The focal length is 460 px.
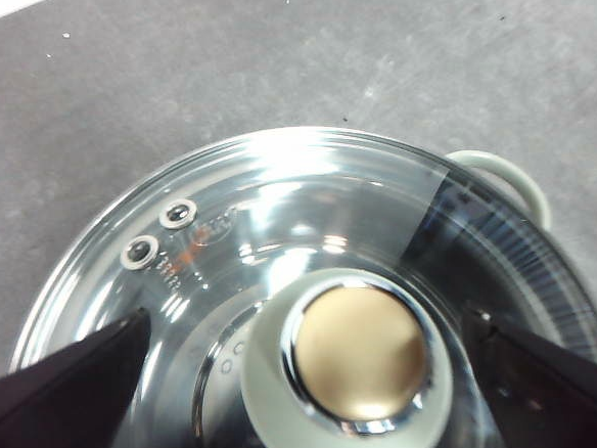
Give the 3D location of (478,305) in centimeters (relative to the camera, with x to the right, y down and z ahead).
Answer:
(9.7, 4.4, 24.8)

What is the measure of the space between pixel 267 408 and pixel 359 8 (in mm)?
456

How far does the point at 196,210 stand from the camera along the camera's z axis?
222 millimetres

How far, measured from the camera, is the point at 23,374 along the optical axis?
0.301 ft

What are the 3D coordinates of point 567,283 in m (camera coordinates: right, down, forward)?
(0.126, 0.028, 0.216)

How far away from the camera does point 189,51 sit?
45.6 centimetres

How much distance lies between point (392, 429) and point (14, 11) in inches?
21.23

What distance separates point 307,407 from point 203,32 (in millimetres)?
427

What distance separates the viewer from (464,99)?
44.3 cm

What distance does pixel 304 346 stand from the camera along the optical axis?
0.458 feet

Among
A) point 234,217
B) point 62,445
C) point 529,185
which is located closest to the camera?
point 62,445

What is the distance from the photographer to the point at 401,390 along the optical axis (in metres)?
0.135

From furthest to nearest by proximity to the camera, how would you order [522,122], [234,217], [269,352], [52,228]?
[522,122], [52,228], [234,217], [269,352]

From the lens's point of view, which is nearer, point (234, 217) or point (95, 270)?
point (95, 270)

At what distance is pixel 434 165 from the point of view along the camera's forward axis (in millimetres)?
239

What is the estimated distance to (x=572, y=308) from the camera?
0.214 m

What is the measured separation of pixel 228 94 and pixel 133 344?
1.145 ft

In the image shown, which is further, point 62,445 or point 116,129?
point 116,129

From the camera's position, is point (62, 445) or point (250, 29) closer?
point (62, 445)

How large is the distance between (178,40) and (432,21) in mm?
264

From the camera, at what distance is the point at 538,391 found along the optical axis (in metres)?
0.096

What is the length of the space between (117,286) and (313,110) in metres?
0.273

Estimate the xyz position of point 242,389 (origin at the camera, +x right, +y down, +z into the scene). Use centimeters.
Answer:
(-1.9, 5.7, 16.1)
